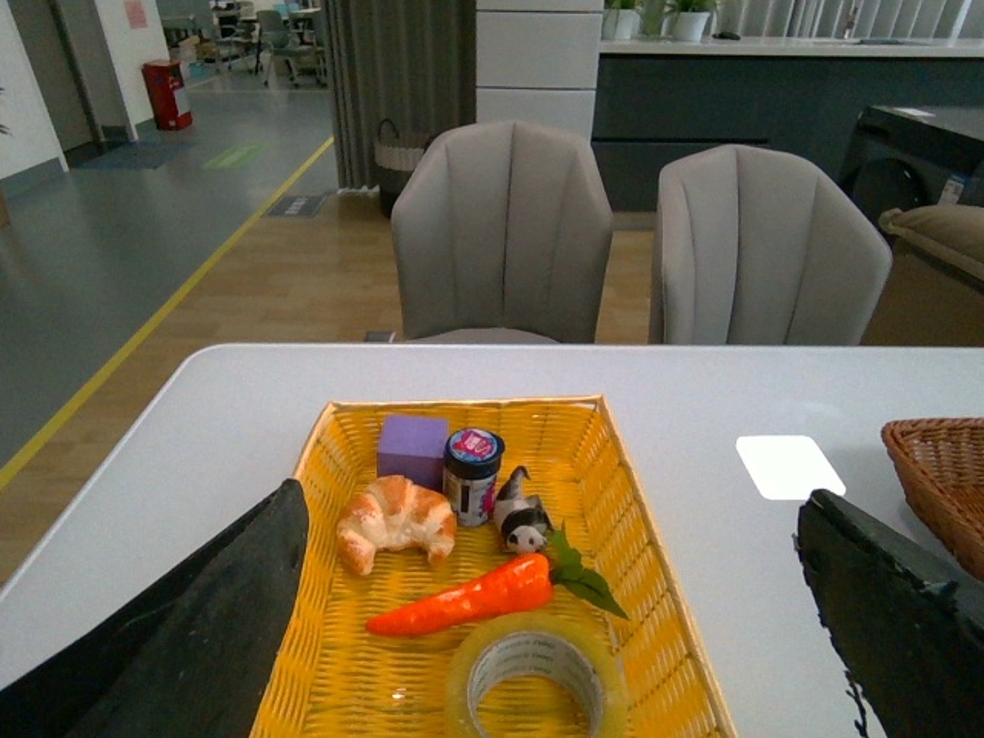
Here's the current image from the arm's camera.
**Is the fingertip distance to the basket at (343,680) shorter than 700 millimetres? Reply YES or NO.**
YES

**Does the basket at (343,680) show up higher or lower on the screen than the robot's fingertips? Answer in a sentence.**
In the 2D image, the basket at (343,680) appears lower than the robot's fingertips.

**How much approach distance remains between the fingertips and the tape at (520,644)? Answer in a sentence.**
The approach-axis offset between the TCP and the tape at (520,644) is 183 millimetres.

